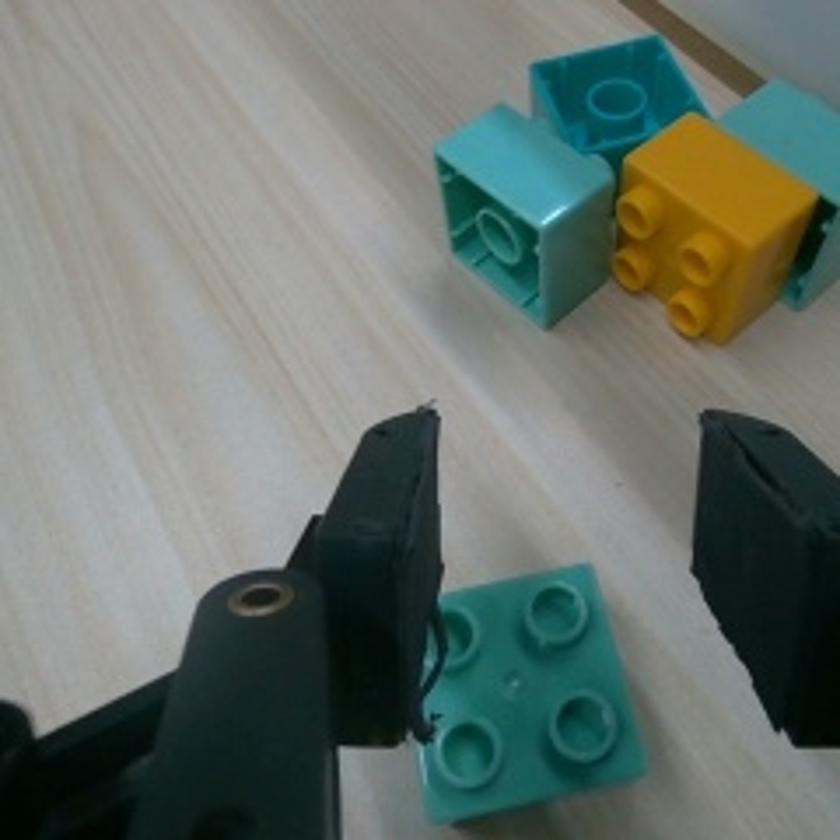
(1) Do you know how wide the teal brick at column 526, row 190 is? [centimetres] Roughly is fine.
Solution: Roughly 4 centimetres.
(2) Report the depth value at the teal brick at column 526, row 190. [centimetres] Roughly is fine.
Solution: Roughly 14 centimetres.
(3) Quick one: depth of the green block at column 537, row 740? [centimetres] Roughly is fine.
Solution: Roughly 11 centimetres.
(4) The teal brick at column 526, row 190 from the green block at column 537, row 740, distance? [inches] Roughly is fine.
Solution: Roughly 4 inches.
